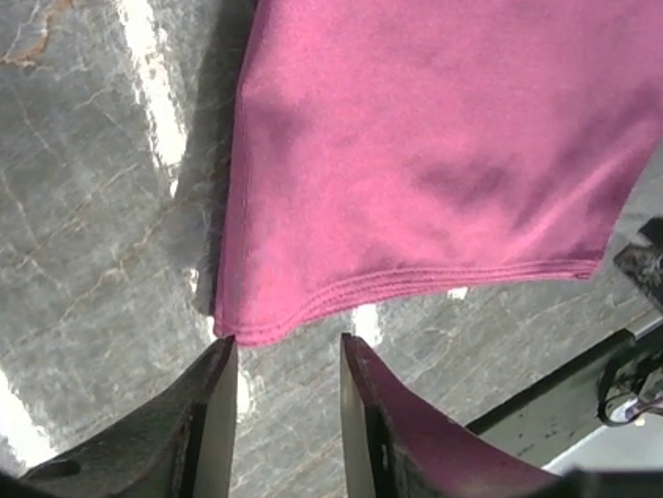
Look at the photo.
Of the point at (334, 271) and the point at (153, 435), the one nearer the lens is the point at (153, 435).
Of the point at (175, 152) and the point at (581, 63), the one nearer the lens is the point at (175, 152).
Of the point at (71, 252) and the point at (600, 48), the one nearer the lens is the point at (71, 252).
